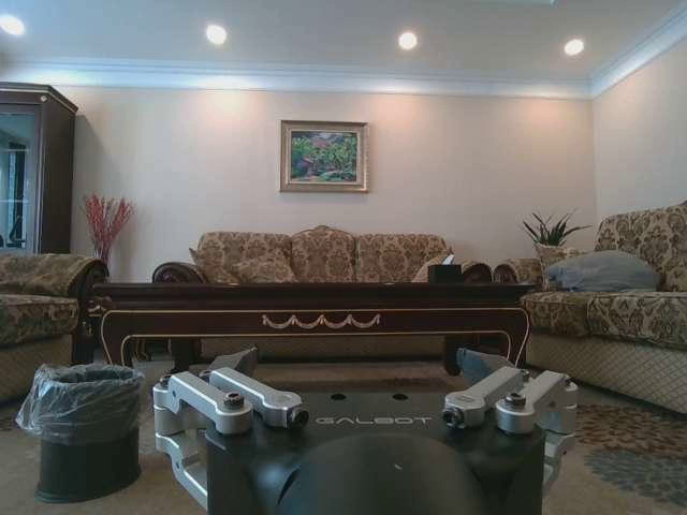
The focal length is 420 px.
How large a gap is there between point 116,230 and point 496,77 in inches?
140.92

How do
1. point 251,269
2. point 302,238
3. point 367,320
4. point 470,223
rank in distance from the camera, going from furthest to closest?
point 470,223 > point 302,238 > point 251,269 > point 367,320

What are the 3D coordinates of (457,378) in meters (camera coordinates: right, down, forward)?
(0.614, 0.605, 2.142)

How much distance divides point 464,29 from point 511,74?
91.8cm

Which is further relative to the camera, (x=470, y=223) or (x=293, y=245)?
(x=470, y=223)

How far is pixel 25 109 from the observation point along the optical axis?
121.73 inches

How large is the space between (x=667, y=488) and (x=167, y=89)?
4002mm

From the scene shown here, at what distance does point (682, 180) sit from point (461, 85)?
1.88 m

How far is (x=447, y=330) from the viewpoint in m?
1.60

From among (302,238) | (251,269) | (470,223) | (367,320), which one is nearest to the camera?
(367,320)

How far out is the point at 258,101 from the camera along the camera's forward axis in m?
3.65

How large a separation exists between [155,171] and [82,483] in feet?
10.04

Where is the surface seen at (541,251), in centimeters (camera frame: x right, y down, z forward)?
(119.8, -5.2, 245.5)

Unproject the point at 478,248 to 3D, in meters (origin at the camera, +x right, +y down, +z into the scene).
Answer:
(1.233, -0.107, 3.682)

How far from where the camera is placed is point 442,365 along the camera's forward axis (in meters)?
2.57

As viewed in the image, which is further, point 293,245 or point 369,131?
point 369,131

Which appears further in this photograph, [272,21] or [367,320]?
[272,21]

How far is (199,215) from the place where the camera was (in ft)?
11.62

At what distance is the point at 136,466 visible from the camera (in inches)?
40.54

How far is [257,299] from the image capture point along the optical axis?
1545 mm

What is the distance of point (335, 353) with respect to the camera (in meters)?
2.76

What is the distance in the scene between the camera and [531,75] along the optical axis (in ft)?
12.51

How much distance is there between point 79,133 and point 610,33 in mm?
4359
